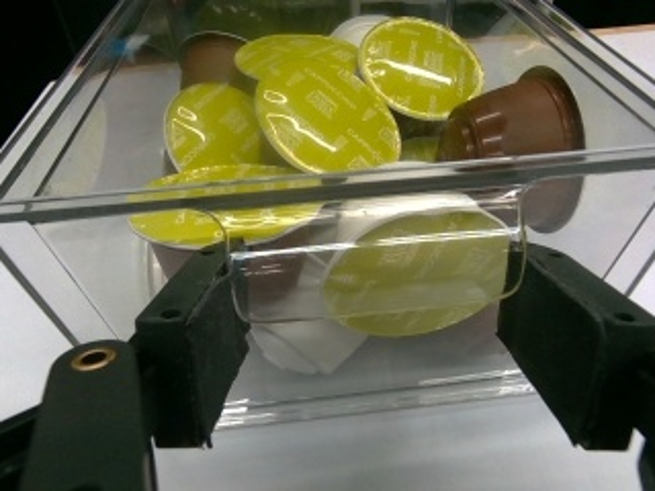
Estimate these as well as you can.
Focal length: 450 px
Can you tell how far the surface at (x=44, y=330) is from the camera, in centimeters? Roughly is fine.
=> 22 centimeters
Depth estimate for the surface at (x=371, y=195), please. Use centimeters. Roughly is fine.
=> 9 centimeters
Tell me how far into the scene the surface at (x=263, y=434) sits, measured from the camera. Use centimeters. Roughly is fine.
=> 19 centimeters
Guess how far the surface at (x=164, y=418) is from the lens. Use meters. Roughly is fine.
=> 0.08 meters
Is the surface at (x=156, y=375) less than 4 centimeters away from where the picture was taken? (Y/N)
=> N
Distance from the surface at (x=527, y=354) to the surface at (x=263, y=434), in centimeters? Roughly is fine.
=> 14 centimeters
